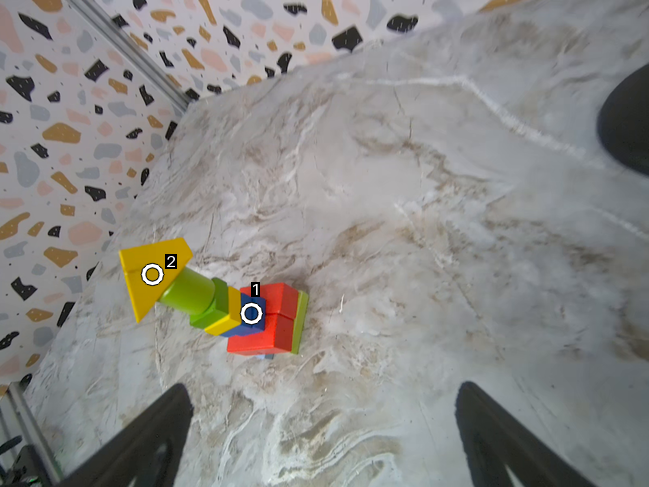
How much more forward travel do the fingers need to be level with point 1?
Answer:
13.9 cm
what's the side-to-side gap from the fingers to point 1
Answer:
left 6.5 cm
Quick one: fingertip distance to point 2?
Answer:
14.7 cm
